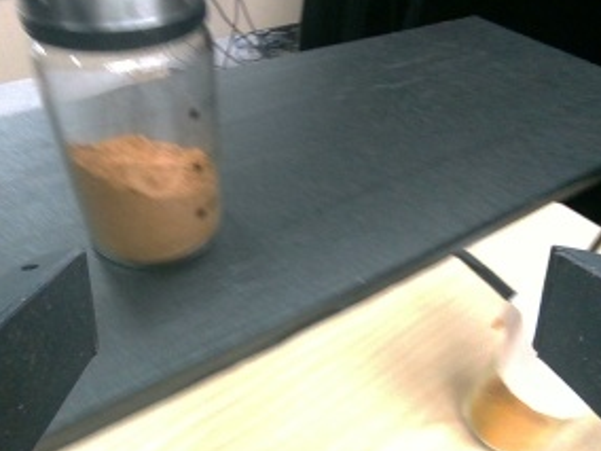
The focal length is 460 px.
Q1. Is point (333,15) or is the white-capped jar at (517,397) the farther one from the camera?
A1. Point (333,15).

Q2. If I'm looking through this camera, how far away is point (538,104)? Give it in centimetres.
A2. 33.8 centimetres.

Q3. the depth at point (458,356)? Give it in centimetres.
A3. 41.2 centimetres.

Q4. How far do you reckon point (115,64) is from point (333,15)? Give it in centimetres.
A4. 111.0 centimetres.

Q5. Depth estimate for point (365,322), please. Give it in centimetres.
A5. 43.0 centimetres.

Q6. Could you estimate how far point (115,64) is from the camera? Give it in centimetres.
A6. 17.8 centimetres.

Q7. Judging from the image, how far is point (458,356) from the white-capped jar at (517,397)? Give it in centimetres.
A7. 11.2 centimetres.

